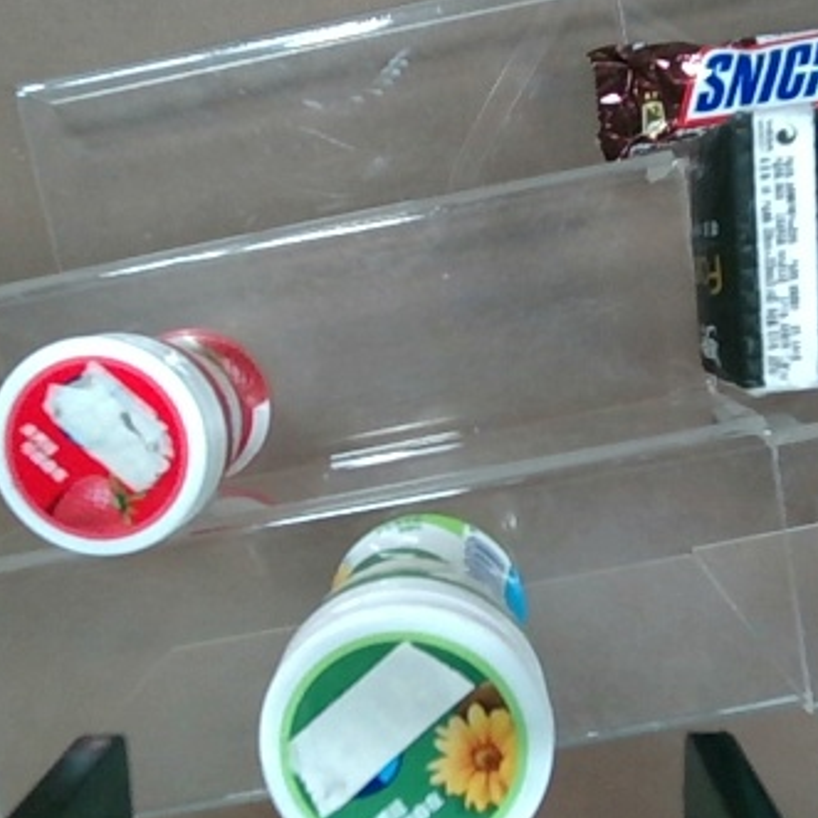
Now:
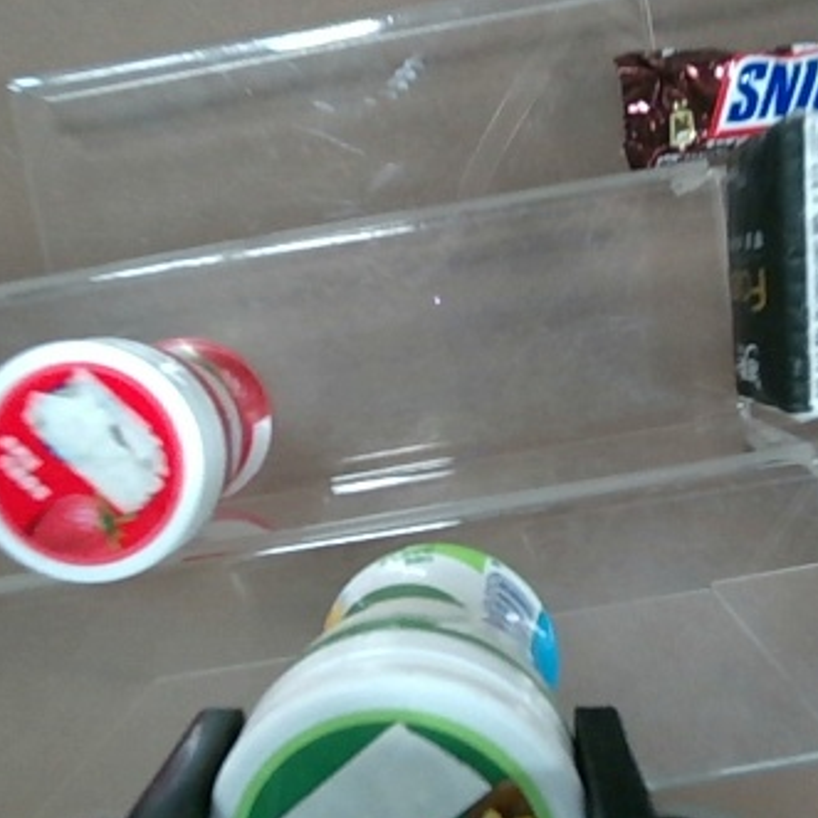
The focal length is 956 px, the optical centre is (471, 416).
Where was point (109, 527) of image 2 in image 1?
[123, 505]
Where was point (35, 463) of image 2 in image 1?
[54, 448]
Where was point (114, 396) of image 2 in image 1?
[124, 386]
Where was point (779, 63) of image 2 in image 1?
[744, 54]
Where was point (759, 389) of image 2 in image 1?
[720, 366]
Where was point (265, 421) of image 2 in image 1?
[264, 405]
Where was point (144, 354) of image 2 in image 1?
[150, 348]
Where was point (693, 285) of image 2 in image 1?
[668, 266]
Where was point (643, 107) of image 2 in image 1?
[616, 99]
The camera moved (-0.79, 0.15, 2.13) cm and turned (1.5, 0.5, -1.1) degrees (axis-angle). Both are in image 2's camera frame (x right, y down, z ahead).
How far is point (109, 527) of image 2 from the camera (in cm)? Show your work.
In image 1: (123, 505)
Lens distortion: small
Corrected for the turn = (123, 505) rotated by (-1.5, -0.5, 1.1) degrees = (111, 524)
Shift in y = 524 - 527 = -3 px, too small to triangulate
Depth ≈ 20.9 cm
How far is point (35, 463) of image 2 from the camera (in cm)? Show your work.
In image 1: (54, 448)
Lens distortion: small
Corrected for the turn = (54, 448) rotated by (-1.5, -0.5, 1.1) degrees = (43, 465)
Shift in x = 43 - 35 = 8 px, too small to triangulate
Depth ≈ 20.7 cm
